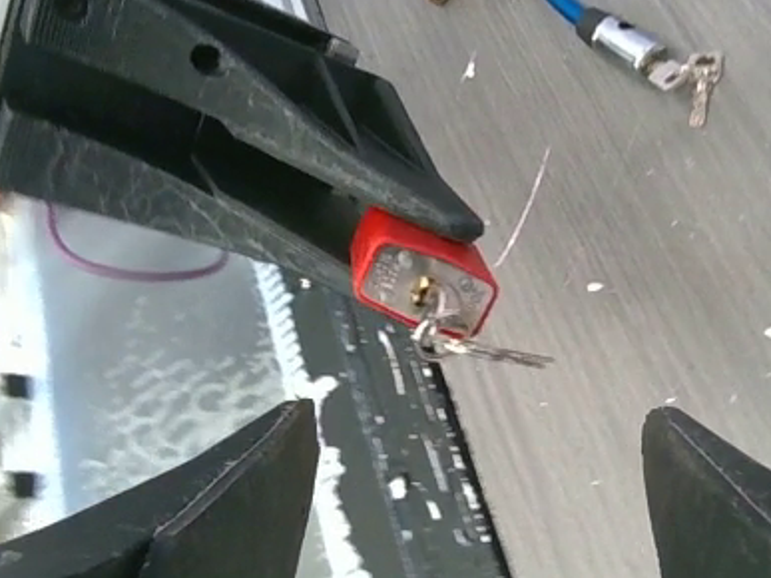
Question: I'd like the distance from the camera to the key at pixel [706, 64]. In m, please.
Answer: The camera is 0.423 meters from the key at pixel [706, 64].

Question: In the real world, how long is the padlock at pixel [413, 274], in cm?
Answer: Best guess, 3.7 centimeters.

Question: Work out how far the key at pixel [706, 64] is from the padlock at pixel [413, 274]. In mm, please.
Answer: approx 304 millimeters

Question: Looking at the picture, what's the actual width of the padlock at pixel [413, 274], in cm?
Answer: 2.3 centimeters wide.

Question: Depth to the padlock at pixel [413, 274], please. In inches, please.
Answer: About 7.2 inches from the camera.

